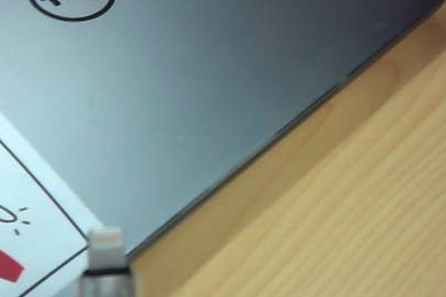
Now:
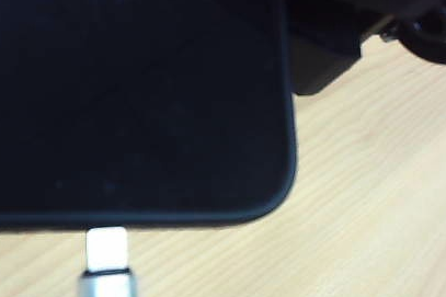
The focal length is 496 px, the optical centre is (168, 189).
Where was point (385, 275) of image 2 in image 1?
out of view
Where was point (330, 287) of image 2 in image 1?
out of view
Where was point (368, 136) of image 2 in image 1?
out of view
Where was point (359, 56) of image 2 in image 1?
out of view
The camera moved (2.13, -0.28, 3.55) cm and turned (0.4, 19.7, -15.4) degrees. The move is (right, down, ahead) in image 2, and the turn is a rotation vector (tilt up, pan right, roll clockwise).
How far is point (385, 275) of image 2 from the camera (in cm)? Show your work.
Same point in image 1: out of view, so can't triangulate
Depth ~ 27.2 cm
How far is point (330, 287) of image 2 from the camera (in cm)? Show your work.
Same point in image 1: out of view, so can't triangulate
Depth ~ 24.6 cm
